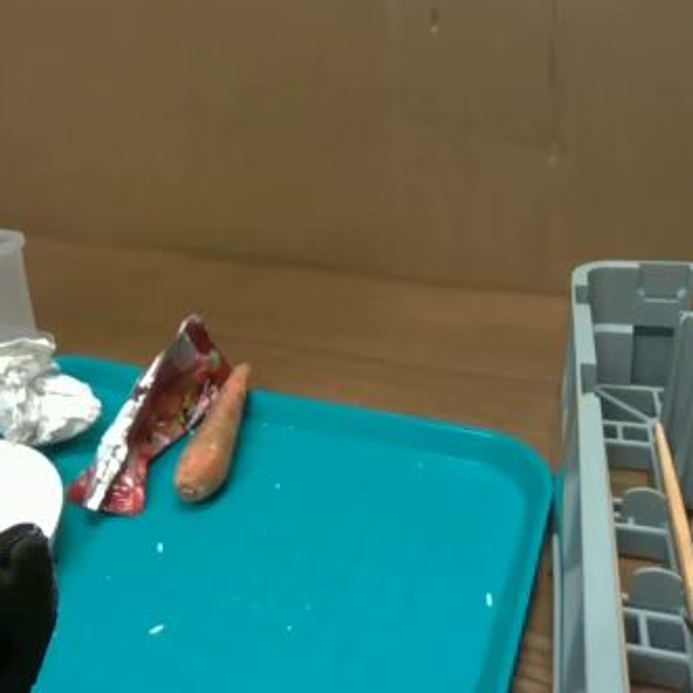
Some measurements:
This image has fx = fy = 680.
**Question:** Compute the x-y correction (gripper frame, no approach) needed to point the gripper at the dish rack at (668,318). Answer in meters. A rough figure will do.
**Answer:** 0.18m to the right, 0.11m down

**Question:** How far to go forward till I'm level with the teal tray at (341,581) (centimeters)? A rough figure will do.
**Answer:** around 17cm

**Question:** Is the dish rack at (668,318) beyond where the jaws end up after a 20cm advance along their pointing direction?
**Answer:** yes

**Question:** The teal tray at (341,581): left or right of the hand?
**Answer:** left

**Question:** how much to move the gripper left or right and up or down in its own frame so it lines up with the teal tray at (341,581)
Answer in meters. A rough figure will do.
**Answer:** 0.02m to the left, 0.18m down

